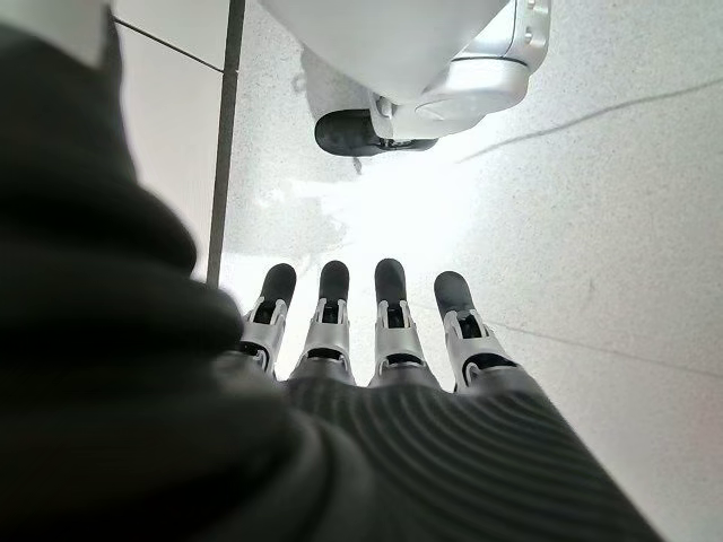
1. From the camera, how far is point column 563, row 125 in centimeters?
47.4
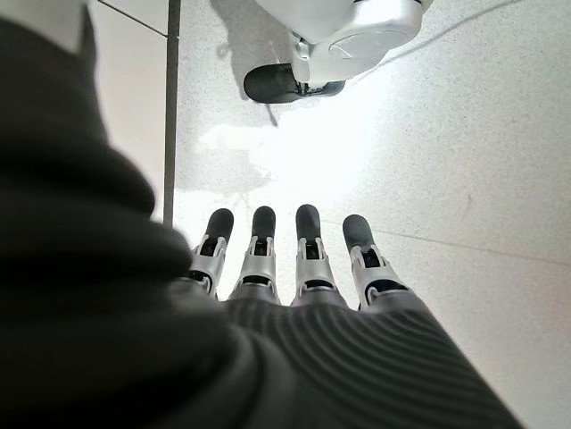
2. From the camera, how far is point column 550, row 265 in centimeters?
55.3
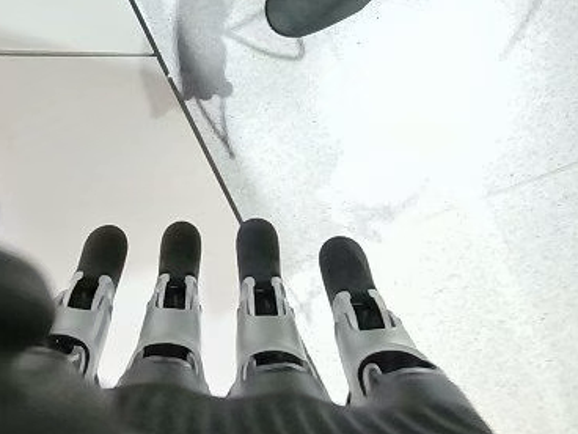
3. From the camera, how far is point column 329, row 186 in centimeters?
57.7
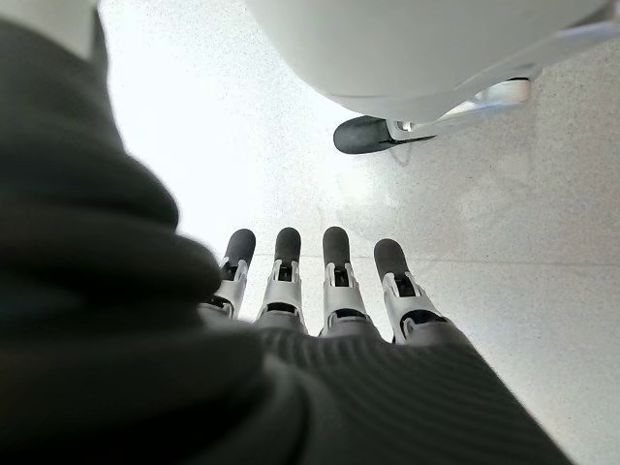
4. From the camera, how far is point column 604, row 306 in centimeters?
48.3
